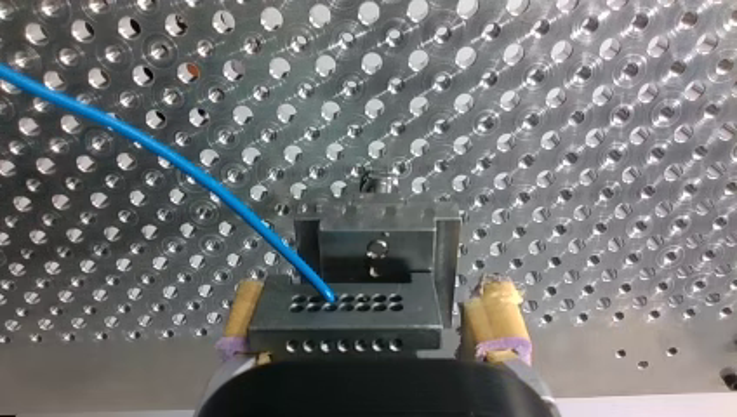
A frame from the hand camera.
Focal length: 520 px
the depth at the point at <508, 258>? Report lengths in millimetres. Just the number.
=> 277
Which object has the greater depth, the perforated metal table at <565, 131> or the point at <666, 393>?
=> point at <666, 393>
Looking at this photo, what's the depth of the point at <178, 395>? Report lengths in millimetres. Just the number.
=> 335
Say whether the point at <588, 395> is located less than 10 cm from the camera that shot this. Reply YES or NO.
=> NO
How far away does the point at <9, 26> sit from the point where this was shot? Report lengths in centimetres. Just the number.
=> 21.8
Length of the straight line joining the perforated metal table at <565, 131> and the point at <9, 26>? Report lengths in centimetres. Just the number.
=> 24.4
